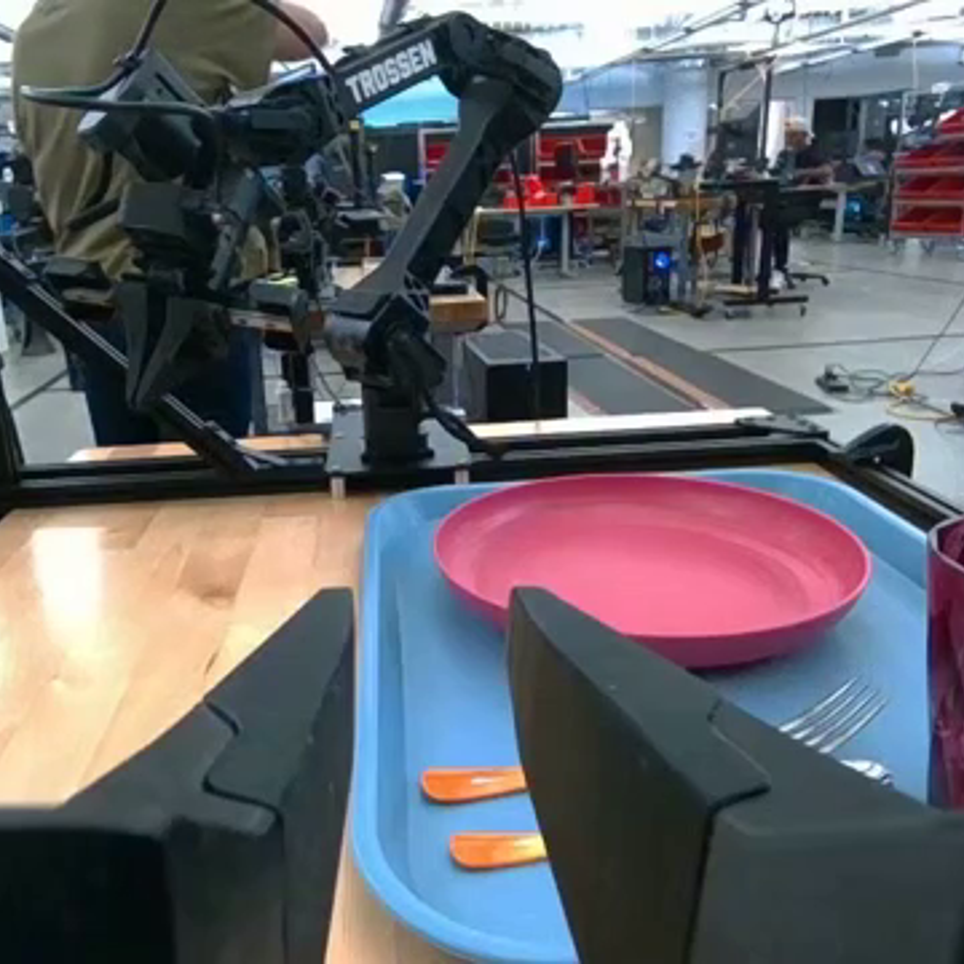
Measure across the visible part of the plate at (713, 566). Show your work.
Actual size: about 24.2 cm
Edges: (450, 514), (851, 609)
Size in the image = sqrt((851 - 450)^2 + (609 - 514)^2) = 412 px
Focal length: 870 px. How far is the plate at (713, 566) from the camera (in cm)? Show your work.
Depth = focal length * actual size / size in the image = 870 * 24.2 / 412 = 51.1 cm
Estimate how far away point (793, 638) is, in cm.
42.2
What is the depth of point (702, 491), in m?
0.600
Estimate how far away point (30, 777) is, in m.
0.384
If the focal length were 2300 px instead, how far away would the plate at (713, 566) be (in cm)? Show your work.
Depth = focal length * actual size / size in the image = 2300 * 24.2 / 412 = 135.1 cm
